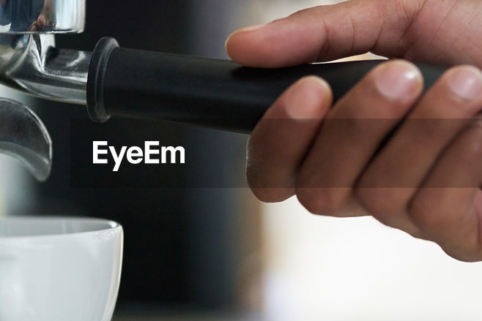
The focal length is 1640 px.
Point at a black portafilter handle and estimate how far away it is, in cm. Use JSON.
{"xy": [203, 85], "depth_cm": 52.1}
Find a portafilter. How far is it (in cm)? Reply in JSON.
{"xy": [28, 61], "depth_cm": 55.7}
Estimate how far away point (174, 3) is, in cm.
67.5
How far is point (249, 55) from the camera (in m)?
0.54
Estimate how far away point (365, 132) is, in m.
0.53
